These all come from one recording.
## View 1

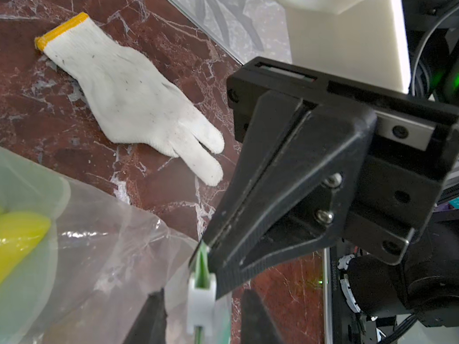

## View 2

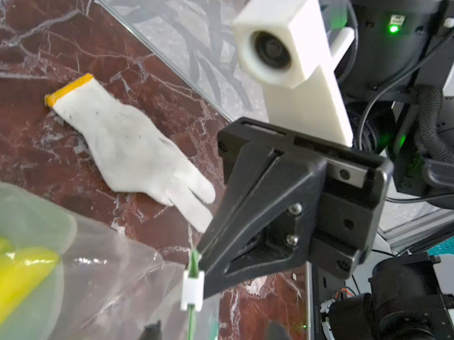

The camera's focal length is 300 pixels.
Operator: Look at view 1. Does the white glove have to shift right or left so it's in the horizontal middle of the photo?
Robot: right
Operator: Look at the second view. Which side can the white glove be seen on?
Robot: left
